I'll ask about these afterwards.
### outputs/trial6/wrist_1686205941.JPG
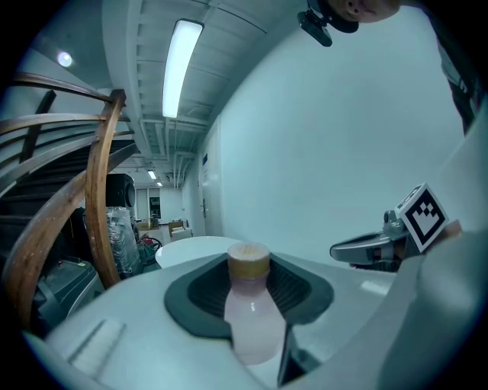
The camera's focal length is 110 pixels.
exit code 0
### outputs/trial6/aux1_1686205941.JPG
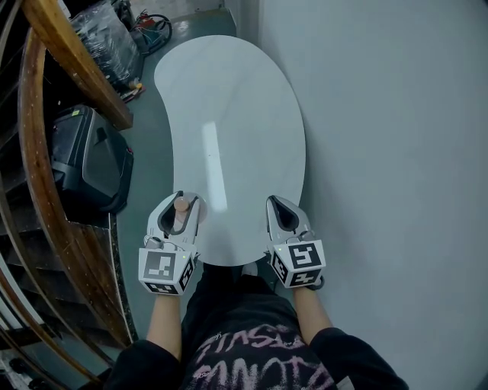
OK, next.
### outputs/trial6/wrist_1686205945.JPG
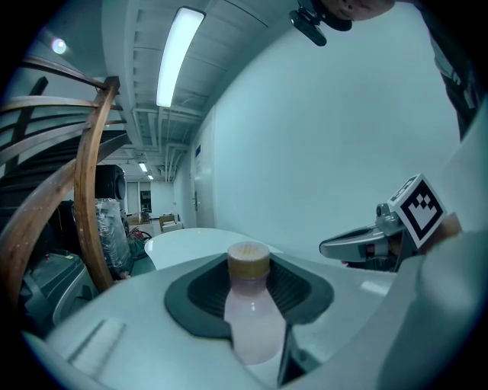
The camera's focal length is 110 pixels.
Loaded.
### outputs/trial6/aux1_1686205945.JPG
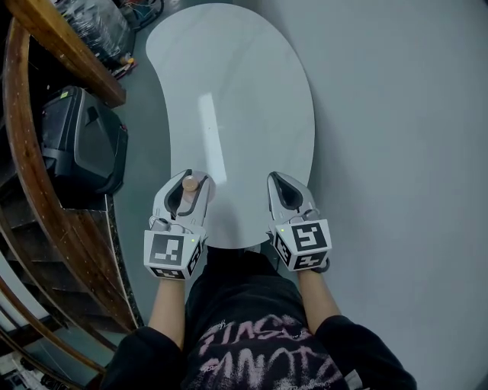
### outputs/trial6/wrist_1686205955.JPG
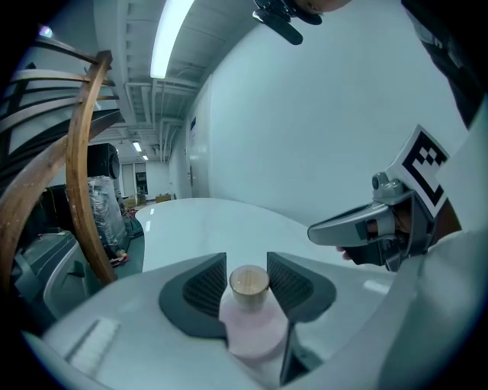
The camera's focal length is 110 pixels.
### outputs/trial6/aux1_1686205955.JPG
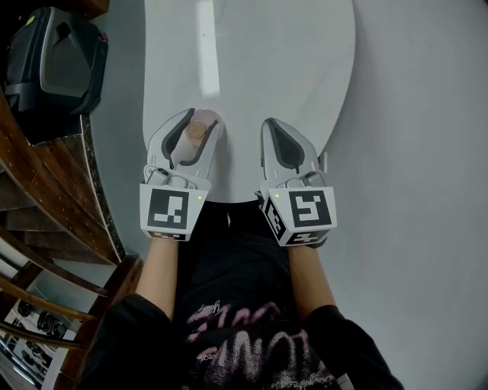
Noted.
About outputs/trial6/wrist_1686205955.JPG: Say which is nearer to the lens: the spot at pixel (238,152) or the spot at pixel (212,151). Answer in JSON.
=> {"value": "spot at pixel (238,152)"}
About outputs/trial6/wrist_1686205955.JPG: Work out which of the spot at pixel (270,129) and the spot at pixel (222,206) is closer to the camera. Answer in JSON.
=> {"value": "spot at pixel (270,129)"}
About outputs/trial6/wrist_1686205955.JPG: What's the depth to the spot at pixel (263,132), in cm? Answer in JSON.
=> {"value_cm": 54}
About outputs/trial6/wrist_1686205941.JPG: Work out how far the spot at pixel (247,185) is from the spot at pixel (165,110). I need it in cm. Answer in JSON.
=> {"value_cm": 134}
